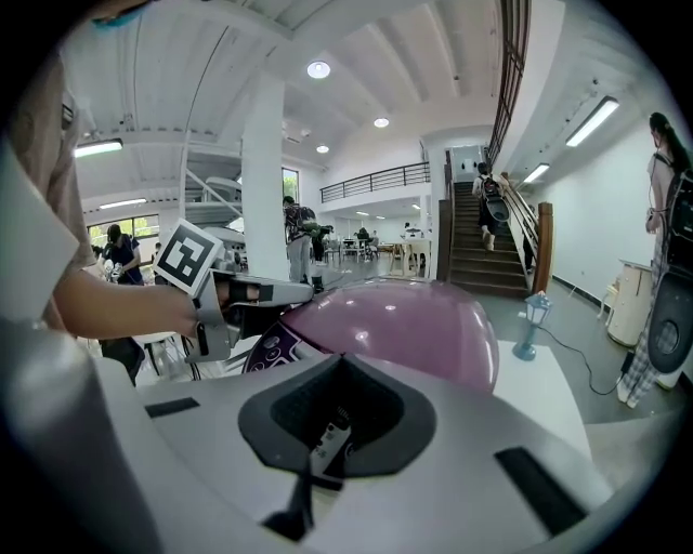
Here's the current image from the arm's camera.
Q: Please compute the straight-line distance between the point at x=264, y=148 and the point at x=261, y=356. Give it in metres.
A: 1.441 m
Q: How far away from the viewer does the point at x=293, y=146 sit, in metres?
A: 5.707 m
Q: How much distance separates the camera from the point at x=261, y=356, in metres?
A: 0.151 m
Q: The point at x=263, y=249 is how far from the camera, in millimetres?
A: 1144 mm
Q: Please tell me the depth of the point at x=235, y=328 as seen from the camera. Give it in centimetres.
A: 16.9 cm
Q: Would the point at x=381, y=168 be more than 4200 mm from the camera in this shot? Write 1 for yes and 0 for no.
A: 1
